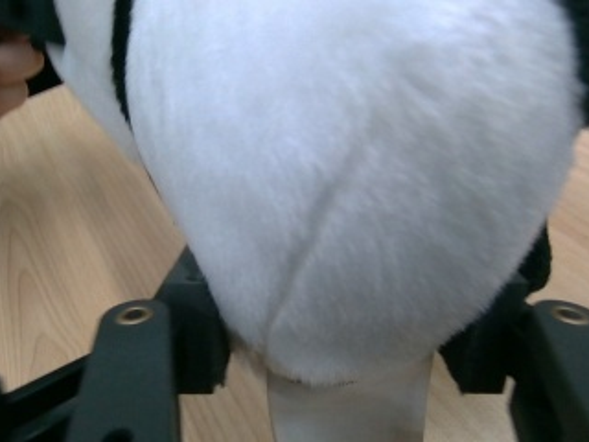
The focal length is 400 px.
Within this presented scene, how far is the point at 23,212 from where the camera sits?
12.07 inches

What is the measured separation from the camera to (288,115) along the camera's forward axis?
0.200ft

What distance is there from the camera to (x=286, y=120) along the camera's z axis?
61 millimetres

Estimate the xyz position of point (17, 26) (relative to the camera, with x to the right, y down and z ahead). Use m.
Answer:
(-0.109, -0.077, 0.156)

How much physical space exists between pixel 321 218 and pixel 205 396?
6.73 inches

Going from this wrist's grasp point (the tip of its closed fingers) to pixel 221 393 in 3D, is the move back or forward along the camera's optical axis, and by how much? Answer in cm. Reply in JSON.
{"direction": "forward", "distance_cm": 8.1}

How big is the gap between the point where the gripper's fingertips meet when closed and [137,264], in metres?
0.182

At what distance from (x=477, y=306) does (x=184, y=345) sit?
0.052 m

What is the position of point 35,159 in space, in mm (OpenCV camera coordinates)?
(-232, -55, 356)

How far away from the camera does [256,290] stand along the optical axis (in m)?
0.073

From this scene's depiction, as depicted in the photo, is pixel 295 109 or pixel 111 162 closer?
pixel 295 109

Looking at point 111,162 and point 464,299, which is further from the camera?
point 111,162

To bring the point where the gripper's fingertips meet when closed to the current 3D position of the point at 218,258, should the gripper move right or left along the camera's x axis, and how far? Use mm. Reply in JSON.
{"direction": "left", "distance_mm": 24}

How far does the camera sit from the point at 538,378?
0.208 ft

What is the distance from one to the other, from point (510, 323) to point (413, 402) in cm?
2.7

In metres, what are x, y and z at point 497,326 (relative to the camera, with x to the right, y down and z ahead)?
(0.037, 0.019, 0.073)

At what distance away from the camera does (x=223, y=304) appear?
0.072m

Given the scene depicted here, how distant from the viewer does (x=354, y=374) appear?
0.070 m

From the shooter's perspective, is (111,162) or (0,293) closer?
(0,293)

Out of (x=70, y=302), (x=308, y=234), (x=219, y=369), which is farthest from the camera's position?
(x=70, y=302)

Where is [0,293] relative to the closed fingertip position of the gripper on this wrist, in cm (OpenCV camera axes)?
(-19.7, 4.0, 14.2)

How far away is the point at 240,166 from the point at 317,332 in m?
0.030

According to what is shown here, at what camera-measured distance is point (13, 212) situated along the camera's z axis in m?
0.308

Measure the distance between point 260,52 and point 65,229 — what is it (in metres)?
0.279

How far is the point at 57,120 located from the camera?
15.61 inches

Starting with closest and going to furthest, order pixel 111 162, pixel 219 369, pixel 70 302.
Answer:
pixel 219 369, pixel 70 302, pixel 111 162
